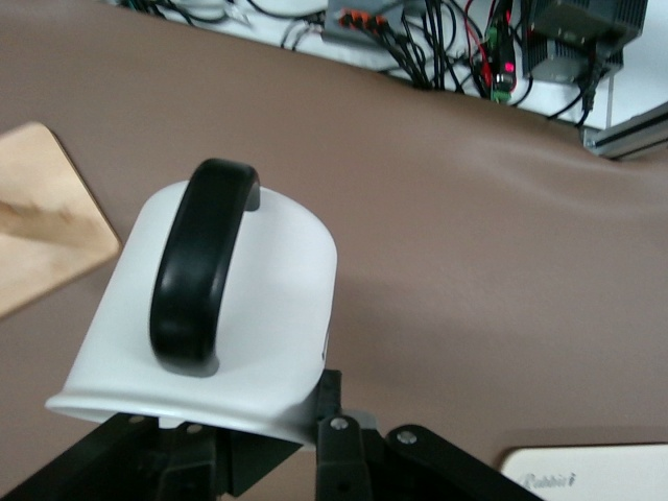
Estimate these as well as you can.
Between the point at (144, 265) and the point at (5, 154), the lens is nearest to the point at (144, 265).
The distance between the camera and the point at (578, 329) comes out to 55.2 cm.
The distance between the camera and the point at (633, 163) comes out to 58.2 cm.
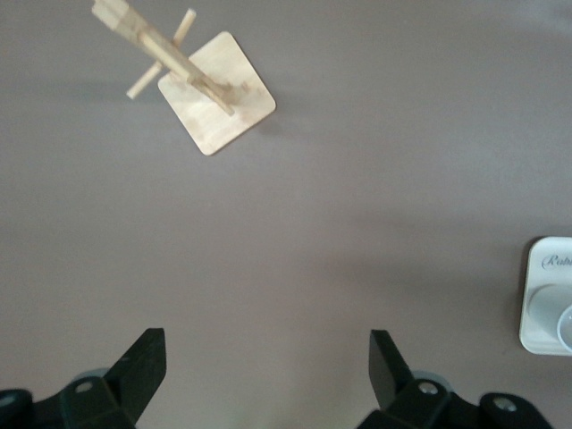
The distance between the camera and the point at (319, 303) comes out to 66.3 cm.
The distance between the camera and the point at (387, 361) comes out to 12.3 cm.
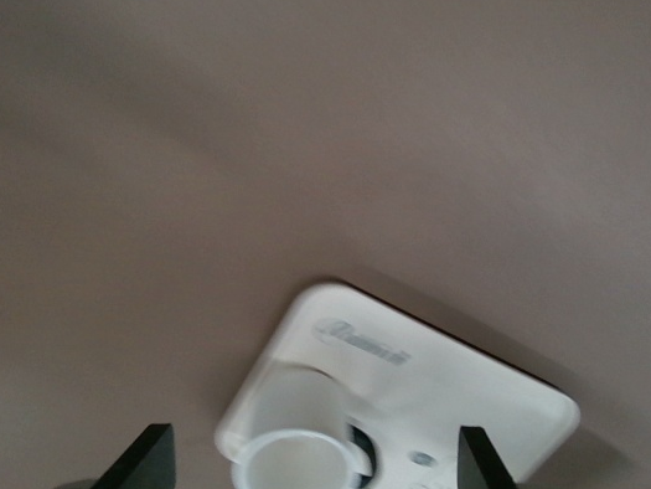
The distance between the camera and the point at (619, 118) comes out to 35.6 cm.
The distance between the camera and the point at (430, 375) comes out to 43.8 cm.
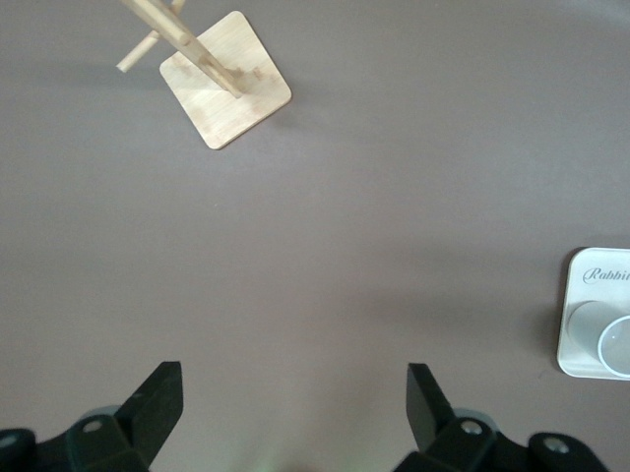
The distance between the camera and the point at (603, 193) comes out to 60.3 cm.
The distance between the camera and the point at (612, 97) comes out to 58.4 cm.
